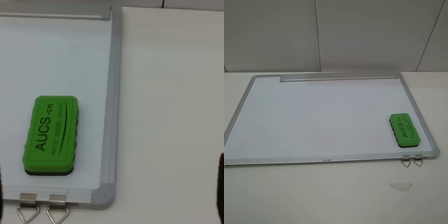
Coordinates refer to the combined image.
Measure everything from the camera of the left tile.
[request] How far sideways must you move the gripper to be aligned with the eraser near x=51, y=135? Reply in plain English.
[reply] Maybe 5.3 cm to the left.
